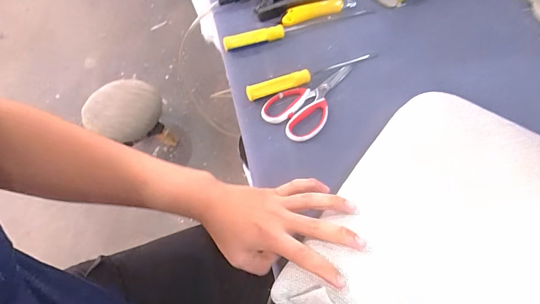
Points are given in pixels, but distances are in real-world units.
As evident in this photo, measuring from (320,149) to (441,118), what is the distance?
179mm

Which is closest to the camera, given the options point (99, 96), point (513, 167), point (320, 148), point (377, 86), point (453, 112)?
point (513, 167)

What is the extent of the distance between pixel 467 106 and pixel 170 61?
1.644m

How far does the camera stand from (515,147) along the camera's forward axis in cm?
43.9

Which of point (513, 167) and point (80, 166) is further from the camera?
point (513, 167)

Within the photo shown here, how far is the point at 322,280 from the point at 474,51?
53.1 cm

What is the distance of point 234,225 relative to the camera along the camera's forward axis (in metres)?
0.396

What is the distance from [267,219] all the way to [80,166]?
0.223 metres

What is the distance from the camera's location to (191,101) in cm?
171.1

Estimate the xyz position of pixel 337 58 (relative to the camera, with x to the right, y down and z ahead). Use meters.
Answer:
(0.126, -0.174, 0.626)

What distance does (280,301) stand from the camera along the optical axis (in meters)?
0.377

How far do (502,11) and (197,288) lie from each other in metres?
0.769

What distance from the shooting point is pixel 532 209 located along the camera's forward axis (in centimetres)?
40.0

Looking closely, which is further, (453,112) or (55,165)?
(453,112)

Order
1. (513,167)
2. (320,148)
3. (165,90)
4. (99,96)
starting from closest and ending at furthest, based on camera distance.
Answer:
(513,167) → (320,148) → (99,96) → (165,90)

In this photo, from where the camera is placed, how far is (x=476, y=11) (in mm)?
665

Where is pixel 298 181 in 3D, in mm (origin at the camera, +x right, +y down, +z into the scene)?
(37, 38, 431)

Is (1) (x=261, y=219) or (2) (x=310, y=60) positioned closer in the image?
(1) (x=261, y=219)

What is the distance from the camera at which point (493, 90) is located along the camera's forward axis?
59.4 centimetres

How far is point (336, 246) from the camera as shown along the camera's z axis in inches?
14.90

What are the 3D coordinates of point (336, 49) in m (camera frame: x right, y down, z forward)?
(0.126, -0.195, 0.640)

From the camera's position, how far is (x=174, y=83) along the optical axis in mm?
1770

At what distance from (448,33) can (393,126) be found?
0.306 m
